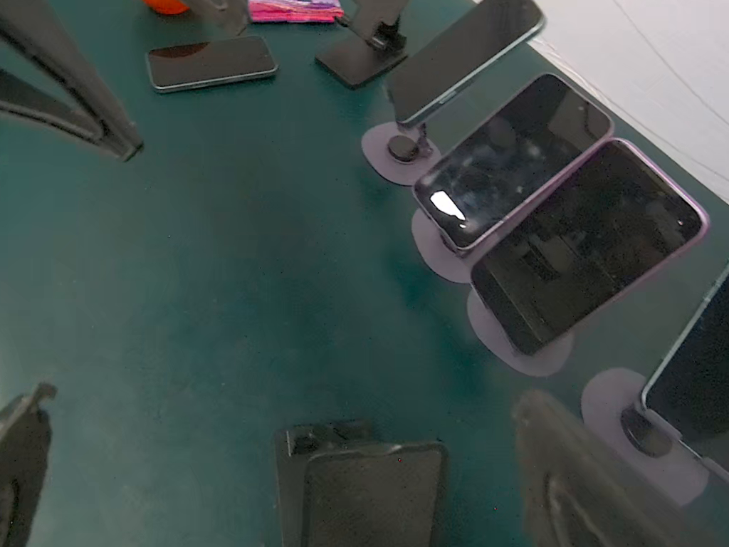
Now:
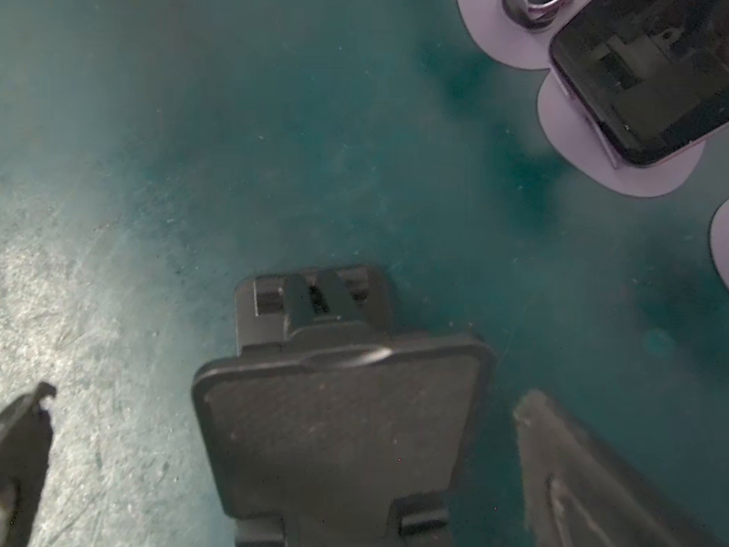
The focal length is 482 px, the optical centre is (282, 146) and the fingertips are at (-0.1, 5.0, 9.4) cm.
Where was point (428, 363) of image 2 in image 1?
[418, 454]
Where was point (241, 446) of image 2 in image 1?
[322, 509]
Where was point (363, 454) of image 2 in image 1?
[383, 520]
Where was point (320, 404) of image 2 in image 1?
[364, 480]
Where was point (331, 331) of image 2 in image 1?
[365, 445]
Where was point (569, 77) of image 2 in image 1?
[484, 294]
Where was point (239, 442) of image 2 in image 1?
[321, 505]
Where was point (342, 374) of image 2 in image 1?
[377, 459]
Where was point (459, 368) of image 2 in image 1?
[433, 459]
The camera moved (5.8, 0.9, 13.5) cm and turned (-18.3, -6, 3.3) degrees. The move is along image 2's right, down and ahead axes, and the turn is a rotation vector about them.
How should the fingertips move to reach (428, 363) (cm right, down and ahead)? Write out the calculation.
Match in image 1: (418, 454)
Lens distortion: small, but non-square pixels can throw off triangulation
Depth by eye ~ 10.6 cm
Right of the camera ~ 3.2 cm
Down from the camera ~ 4.5 cm
From the fingertips = (right, down, depth) - fingertips = (3.2, 4.5, 10.6) - (-0.1, 5.0, 9.4) = (3.3, -0.5, 1.2) cm
Is that point where the fingertips would close? maybe
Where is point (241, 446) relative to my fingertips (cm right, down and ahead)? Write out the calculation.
Match in image 1: (322, 509)
Lens distortion: small, but non-square pixels can throw off triangulation
Depth by eye ~ 11.7 cm
Right of the camera ~ -1.0 cm
Down from the camera ~ 6.9 cm
From the fingertips = (right, down, depth) - fingertips = (-1.0, 6.9, 11.7) - (-0.1, 5.0, 9.4) = (-0.9, 1.9, 2.3) cm
Is that point where the fingertips would close? no
